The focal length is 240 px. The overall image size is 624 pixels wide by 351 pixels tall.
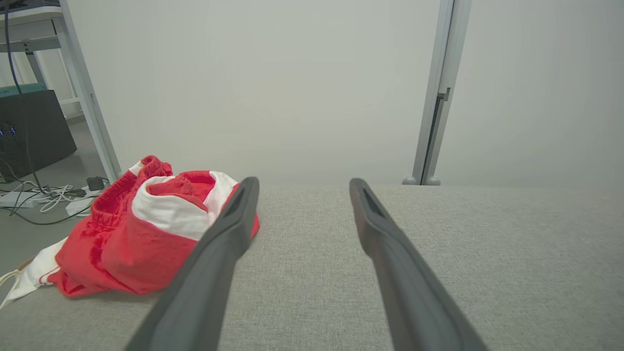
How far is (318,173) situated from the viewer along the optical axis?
74.7cm

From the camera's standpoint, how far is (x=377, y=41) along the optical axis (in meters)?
0.58

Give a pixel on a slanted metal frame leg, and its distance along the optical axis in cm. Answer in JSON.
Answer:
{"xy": [88, 92], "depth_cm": 70.1}

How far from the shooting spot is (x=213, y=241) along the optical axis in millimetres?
71

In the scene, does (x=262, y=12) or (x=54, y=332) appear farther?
(x=262, y=12)

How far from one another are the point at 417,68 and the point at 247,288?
2.013ft

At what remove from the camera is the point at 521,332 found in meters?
0.19

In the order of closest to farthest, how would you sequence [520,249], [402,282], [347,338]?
[402,282]
[347,338]
[520,249]

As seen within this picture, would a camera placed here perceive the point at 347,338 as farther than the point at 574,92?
No

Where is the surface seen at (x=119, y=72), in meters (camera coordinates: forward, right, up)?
(0.659, -0.546, 0.279)

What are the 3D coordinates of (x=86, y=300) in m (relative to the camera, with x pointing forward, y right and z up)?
(0.237, -0.235, -0.135)

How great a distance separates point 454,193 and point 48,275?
0.57 meters

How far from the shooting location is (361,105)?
64.7cm

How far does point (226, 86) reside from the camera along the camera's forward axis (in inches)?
25.77

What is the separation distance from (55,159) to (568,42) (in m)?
2.45

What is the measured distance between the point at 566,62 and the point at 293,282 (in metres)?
0.80

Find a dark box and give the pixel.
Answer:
(32,132)

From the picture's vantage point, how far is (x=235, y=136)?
0.72m

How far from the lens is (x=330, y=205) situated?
0.37 metres
